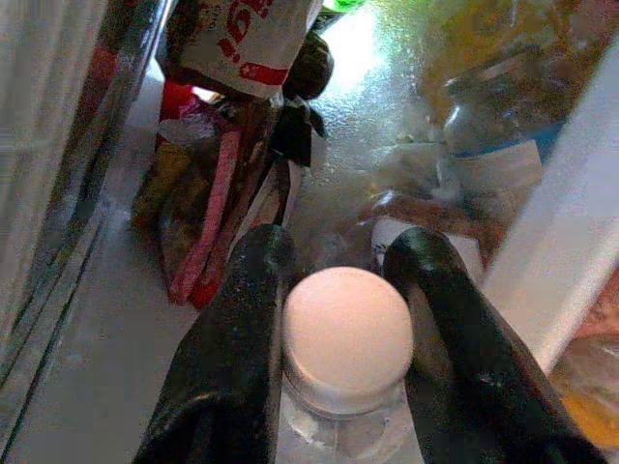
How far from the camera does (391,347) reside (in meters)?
0.073

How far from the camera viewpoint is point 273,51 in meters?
0.276

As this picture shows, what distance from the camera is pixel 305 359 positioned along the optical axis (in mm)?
71

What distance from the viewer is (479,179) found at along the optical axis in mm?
257

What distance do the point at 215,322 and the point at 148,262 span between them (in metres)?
0.357

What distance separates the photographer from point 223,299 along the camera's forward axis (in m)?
0.070

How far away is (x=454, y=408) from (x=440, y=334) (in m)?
0.012

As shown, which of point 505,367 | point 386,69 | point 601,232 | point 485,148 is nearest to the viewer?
point 505,367

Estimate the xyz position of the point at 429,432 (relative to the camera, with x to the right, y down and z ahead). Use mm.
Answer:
(21, 37, 71)

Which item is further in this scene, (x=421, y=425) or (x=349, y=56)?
(x=349, y=56)

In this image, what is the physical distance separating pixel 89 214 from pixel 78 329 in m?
0.151

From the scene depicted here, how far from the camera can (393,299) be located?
0.257 feet

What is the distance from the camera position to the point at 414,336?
76mm

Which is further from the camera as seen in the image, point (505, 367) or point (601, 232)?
point (601, 232)

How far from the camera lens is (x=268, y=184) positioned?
0.352 meters

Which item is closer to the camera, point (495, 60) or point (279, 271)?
point (279, 271)

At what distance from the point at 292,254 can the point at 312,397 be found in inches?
1.25

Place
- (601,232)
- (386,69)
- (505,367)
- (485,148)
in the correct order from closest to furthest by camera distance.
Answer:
(505,367) < (601,232) < (485,148) < (386,69)

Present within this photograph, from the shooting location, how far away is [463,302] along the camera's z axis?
6.9 centimetres

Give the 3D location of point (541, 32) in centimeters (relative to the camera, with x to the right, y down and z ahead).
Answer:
(14.2, -12.3, 24.2)

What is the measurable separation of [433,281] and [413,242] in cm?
1.6

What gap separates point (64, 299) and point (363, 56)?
0.340 meters

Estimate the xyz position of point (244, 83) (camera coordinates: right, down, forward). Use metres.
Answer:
(-0.050, -0.107, 0.284)
